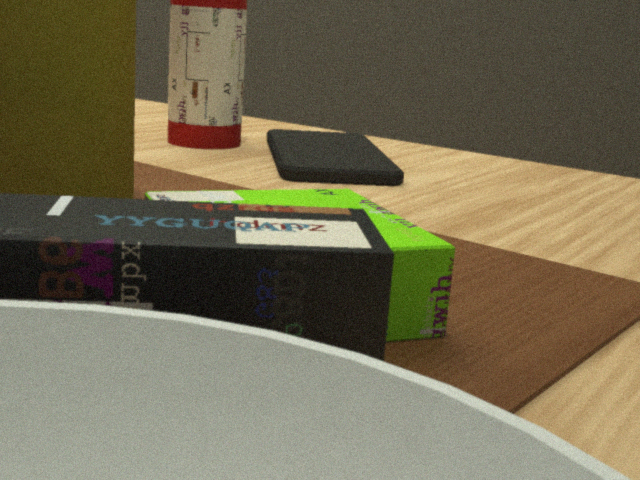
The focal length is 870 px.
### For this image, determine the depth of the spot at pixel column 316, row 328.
0.182 metres.

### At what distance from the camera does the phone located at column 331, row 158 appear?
0.495 metres.

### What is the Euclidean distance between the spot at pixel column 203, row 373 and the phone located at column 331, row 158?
0.361 metres.

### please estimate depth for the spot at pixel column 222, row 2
0.522 metres.

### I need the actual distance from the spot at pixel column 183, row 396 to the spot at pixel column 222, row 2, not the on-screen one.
0.419 metres.

